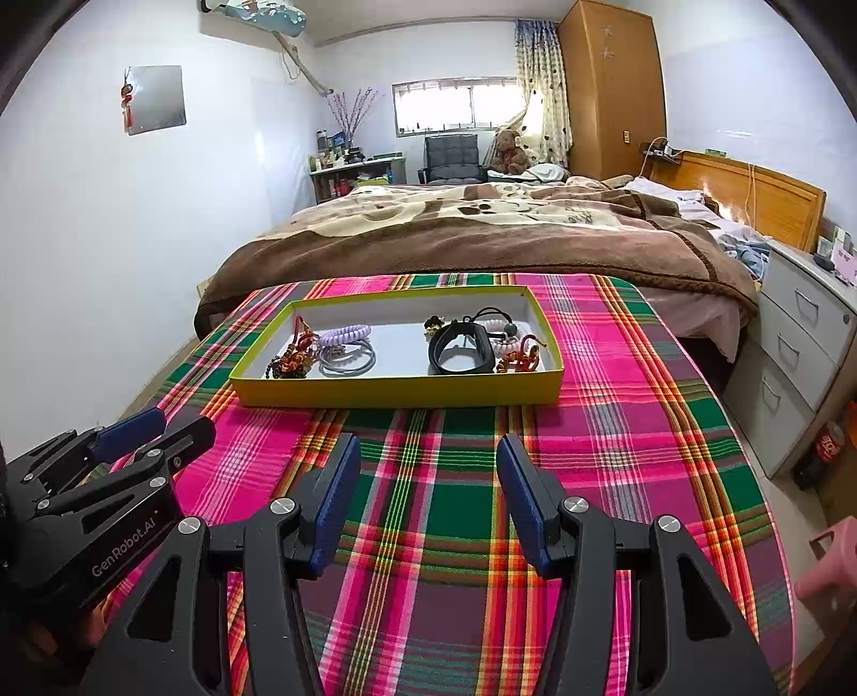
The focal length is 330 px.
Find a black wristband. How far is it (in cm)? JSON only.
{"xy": [450, 332], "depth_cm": 30.6}
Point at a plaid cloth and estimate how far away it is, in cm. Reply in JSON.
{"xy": [429, 600], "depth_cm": 13.6}
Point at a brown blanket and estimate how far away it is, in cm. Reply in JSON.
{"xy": [617, 237], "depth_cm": 75.6}
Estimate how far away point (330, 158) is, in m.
2.393
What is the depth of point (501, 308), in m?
0.352
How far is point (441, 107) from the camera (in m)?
2.313
